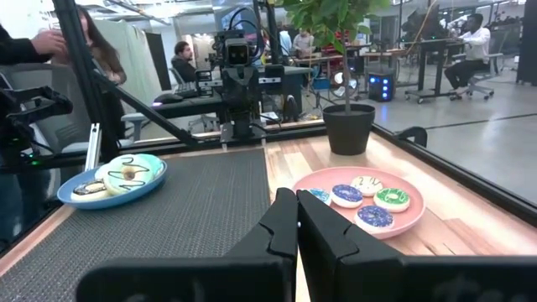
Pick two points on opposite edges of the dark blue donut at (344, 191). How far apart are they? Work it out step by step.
True size ~ 4.6 cm
Opposite edges: (334, 186), (361, 199)
Size in the image = sqrt((361 - 334)**2 + (199 - 186)**2) = 30 px
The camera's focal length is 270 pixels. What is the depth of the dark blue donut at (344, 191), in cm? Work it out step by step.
Distance = focal length * true size / size in the image = 270 * 4.6 / 30 = 41.4 cm
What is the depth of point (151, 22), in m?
3.167
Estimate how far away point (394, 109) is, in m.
3.858
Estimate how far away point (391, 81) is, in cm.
389.0
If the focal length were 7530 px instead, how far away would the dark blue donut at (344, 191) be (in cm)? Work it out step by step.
Distance = focal length * true size / size in the image = 7530 * 4.6 / 30 = 1154.6 cm
